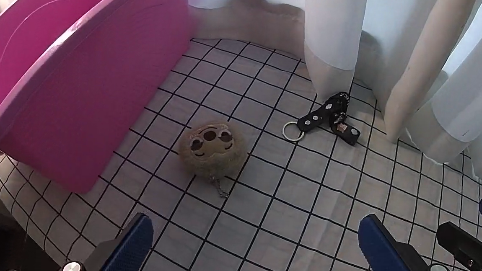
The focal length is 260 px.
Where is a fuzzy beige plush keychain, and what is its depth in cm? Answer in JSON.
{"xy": [213, 149], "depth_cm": 27.4}
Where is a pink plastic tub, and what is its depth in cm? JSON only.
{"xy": [59, 81], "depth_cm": 16.4}
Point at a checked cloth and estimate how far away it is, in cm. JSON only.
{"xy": [277, 241], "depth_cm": 26.8}
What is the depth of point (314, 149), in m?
0.327
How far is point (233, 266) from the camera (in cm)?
25.2
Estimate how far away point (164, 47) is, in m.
0.324
